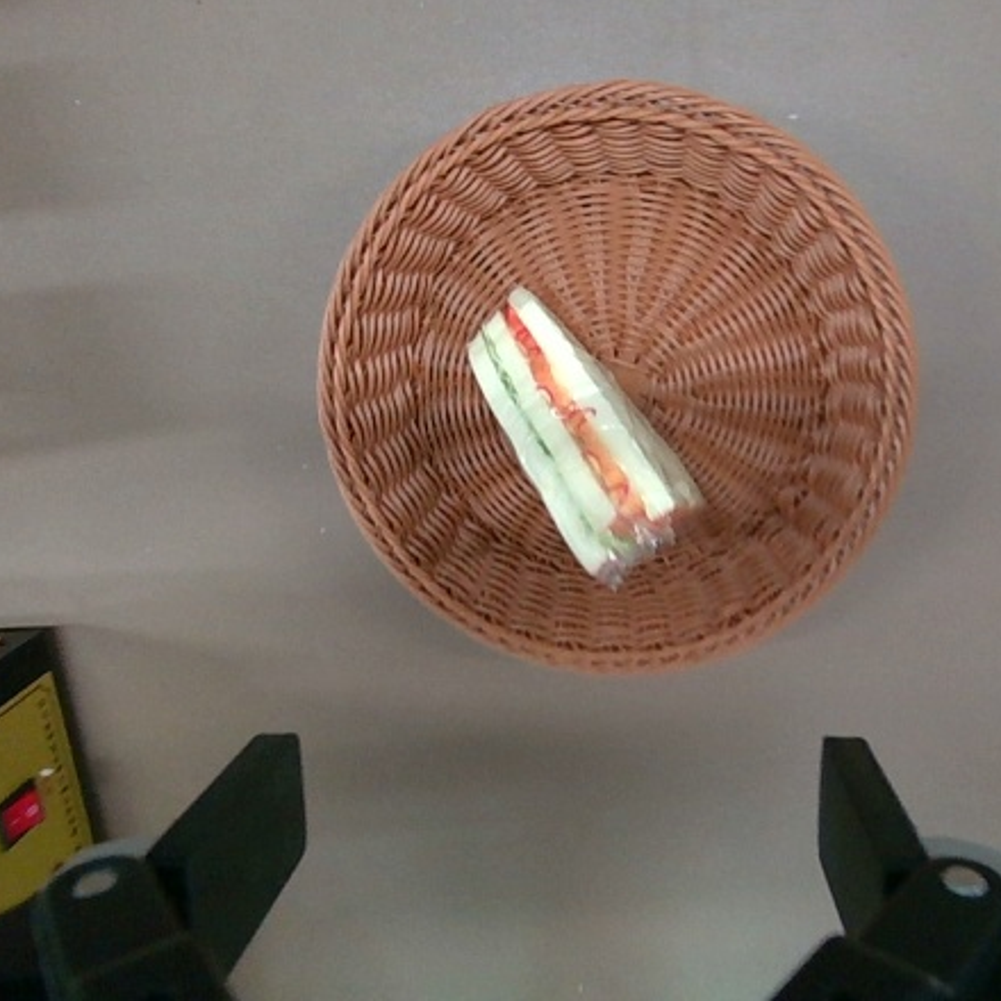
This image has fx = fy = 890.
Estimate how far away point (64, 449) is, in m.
0.495
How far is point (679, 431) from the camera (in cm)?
47.4
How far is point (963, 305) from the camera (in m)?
0.474
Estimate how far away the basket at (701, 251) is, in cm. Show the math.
True span ≈ 28.8 cm
Opposite edges: (408, 168), (827, 587)
Apparent span = √((827 − 408)² + (587 − 168)²) = 593 px
Depth = focal length × true span / apparent span = 890 × 28.8 / 593 = 43.2 cm
